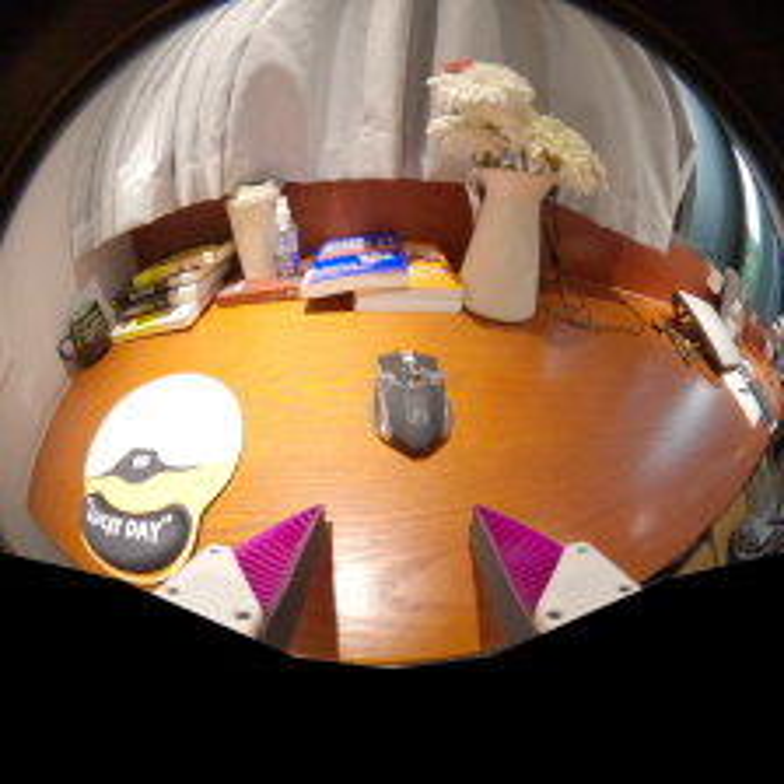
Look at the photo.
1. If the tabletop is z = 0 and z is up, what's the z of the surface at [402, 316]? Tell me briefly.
It's 0 millimetres up.
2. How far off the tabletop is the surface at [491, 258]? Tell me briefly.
Its height is 88 millimetres.
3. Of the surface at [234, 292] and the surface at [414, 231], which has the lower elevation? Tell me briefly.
It's the surface at [234, 292].
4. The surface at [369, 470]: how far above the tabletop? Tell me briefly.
Its height is 0 millimetres.
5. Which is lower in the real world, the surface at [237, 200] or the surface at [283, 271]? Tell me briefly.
It's the surface at [283, 271].
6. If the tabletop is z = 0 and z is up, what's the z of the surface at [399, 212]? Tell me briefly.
Its height is 104 millimetres.
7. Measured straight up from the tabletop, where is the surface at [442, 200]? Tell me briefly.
It's 133 millimetres up.
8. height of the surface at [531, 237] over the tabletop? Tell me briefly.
Its height is 128 millimetres.
